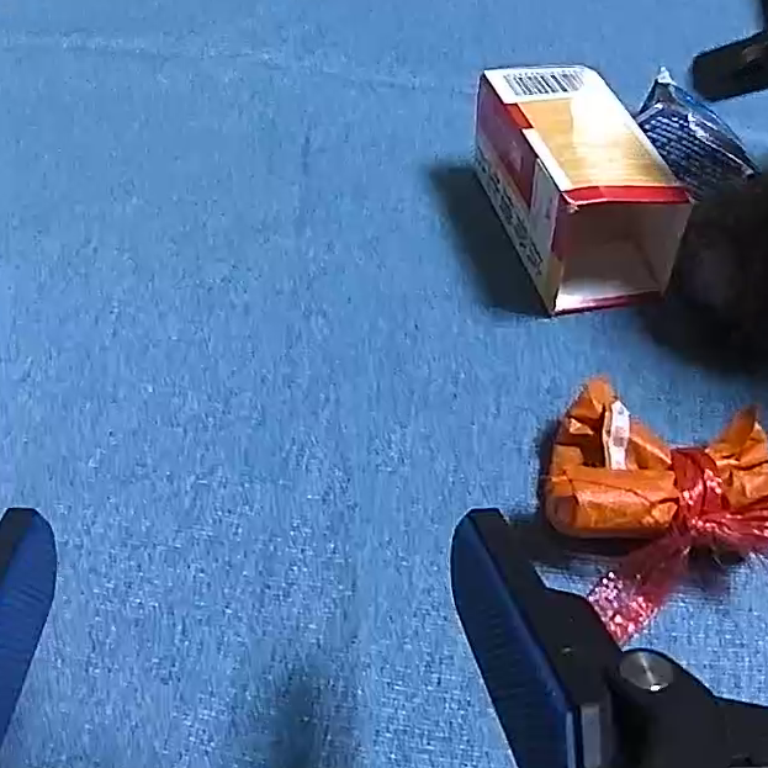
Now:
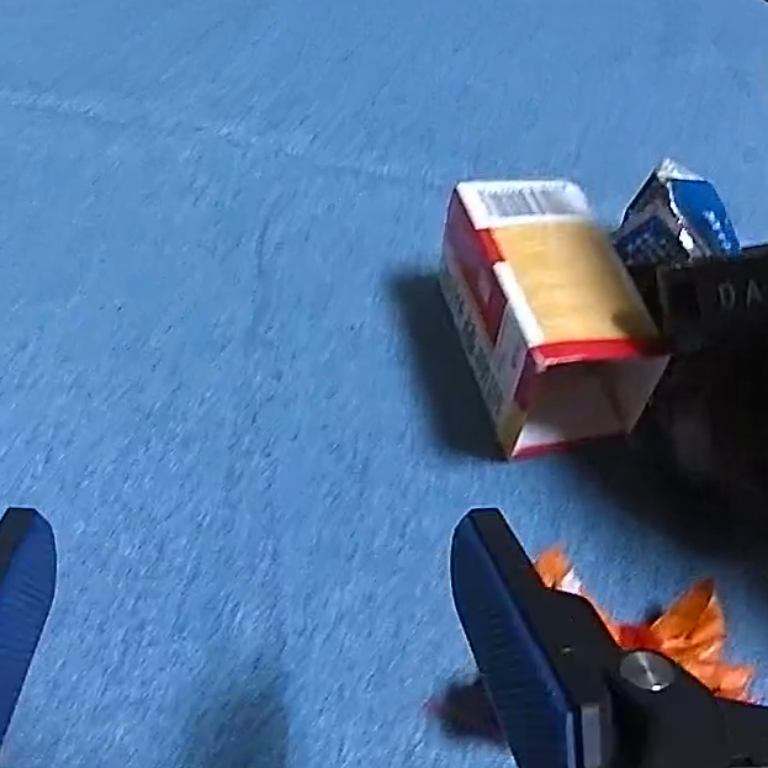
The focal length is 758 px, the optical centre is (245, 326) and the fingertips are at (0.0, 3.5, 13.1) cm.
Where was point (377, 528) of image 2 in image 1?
[432, 376]
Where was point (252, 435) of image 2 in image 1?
[308, 300]
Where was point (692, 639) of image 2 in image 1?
[741, 459]
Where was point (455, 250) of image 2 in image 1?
[487, 134]
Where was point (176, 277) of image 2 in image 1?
[226, 177]
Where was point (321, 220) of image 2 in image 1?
[358, 124]
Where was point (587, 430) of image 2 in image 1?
[623, 289]
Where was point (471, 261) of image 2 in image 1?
[502, 138]
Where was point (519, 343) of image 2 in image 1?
[551, 193]
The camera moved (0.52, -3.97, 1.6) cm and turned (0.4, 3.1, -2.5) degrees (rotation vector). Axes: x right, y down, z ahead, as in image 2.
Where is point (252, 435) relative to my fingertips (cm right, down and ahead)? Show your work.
Match in image 1: (308, 300)
Lens distortion: small
Without the rotation = (308, 300) rotated by (-0.4, -3.1, 2.5) degrees = (268, 307)
Shift in y = 307 - 435 = -128 px
Pixels from centre = 307 - 326 = -19 px
Depth = (focal length * move down - pixels from centre * move ahead) / shift = (758 * (-3.97) - (-19) * 1.6) / (-128) = (-3009.26 - (-30.4)) / (-128) = -2978.86 / (-128) = 23.3 cm
Right of the camera = (x - centre x) * depth / focal length = (252 - 245) * 23.3 / 758 = 0.2 cm
Down from the camera = (y - centre y) * depth / focal length = (435 - 326) * 23.3 / 758 = 3.4 cm
Offset = (right, down, depth) - fingertips = (0.2, 3.4, 23.3) - (0.0, 3.5, 13.1) = (0.2, -0.1, 10.2) cm
Between the fingers? no
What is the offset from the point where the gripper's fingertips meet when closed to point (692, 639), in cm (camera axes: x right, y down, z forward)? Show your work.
Match in image 1: (741, 459)
Lens distortion: too large to triangulate
Estimated depth ≈ 16.2 cm
Right of the camera ≈ 11.8 cm
Down from the camera ≈ 8.2 cm
Offset = (right, down, depth) - fingertips = (11.8, 8.2, 16.2) - (0.0, 3.5, 13.1) = (11.8, 4.7, 3.1) cm
Between the fingers? no
